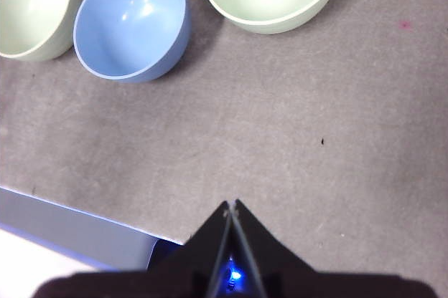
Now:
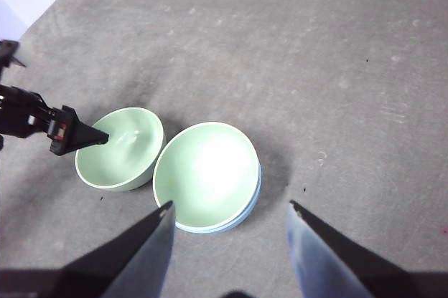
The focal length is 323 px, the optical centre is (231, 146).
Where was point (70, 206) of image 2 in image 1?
[5, 91]
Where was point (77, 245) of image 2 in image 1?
[20, 127]
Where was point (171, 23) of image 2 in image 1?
out of view
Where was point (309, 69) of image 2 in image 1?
out of view
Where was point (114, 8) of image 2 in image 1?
out of view
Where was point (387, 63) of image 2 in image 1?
out of view
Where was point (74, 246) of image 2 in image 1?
[17, 128]
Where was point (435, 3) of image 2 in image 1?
out of view
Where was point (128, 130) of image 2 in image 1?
out of view
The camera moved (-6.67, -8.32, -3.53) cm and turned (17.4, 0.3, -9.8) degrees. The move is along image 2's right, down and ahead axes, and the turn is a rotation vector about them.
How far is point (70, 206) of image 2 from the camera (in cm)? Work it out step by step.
Same point in image 1: (5, 91)
Lens distortion: small
Corrected for the turn = (5, 91) rotated by (-17.4, -0.3, 9.8) degrees = (12, 152)
Parallax in x = 12 - 70 = -58 px
Pixels from centre = 12 - 231 = -219 px
Depth = (focal length * move right - pixels from centre * move ahead) / parallax = (323 * (-6.67) - (-219) * (-3.53)) / (-58) = (-2154.41 - 773.07) / (-58) = -2927.48 / (-58) = 50.5 cm
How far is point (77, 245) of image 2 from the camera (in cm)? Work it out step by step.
Same point in image 1: (20, 127)
Lens distortion: small
Corrected for the turn = (20, 127) rotated by (-17.4, -0.3, 9.8) degrees = (13, 189)
Parallax in x = 13 - 77 = -64 px
Pixels from centre = 13 - 231 = -218 px
Depth = (focal length * move right - pixels from centre * move ahead) / parallax = (323 * (-6.67) - (-218) * (-3.53)) / (-64) = (-2154.41 - 769.54) / (-64) = -2923.95 / (-64) = 45.7 cm
